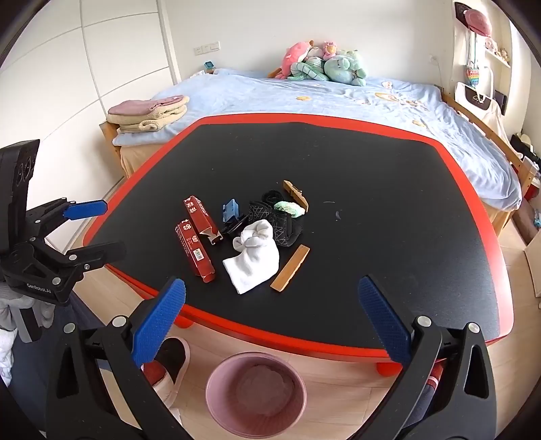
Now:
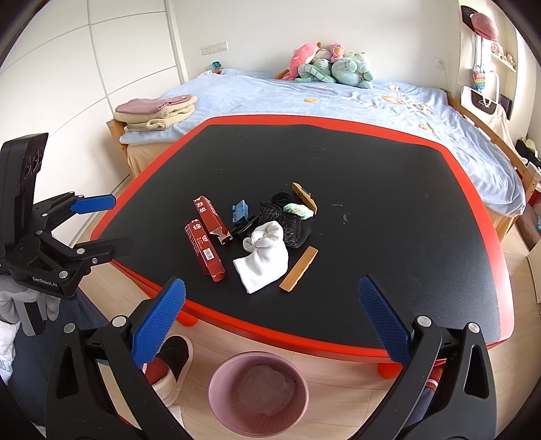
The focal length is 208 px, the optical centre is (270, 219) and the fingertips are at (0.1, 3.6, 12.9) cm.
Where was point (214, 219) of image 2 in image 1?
[204, 219]
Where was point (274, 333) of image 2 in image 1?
[268, 335]
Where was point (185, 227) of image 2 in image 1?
[176, 228]
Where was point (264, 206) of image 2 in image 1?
[253, 205]
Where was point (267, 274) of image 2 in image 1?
[257, 274]
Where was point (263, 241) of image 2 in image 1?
[253, 240]
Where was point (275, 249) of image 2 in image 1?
[265, 248]
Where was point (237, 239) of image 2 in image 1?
[227, 239]
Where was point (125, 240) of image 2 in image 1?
[118, 245]
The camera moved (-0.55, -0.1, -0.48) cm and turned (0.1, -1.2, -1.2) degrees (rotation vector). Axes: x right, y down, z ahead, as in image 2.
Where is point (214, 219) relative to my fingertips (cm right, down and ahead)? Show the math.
Same point in image 1: (204, 219)
Lens distortion: small
Without the rotation = (204, 219) rotated by (-0.1, 1.2, 1.2) degrees = (209, 218)
Disparity in x = 209 - 214 = -5 px, too small to triangulate
Depth by eye ≈ 25.6 cm
Right of the camera ≈ -7.1 cm
Down from the camera ≈ 0.0 cm
From the fingertips = (right, down, depth) - fingertips = (-7.1, 0.0, 25.6) - (0.1, 3.6, 12.9) = (-7.2, -3.6, 12.7) cm
Between the fingers? no
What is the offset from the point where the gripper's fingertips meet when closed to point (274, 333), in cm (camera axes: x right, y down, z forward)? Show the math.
Same point in image 1: (268, 335)
Lens distortion: too large to triangulate
Depth by eye ≈ 17.1 cm
Right of the camera ≈ 0.3 cm
Down from the camera ≈ 10.5 cm
From the fingertips = (right, down, depth) - fingertips = (0.3, 10.5, 17.1) - (0.1, 3.6, 12.9) = (0.2, 6.9, 4.2) cm
Between the fingers? no
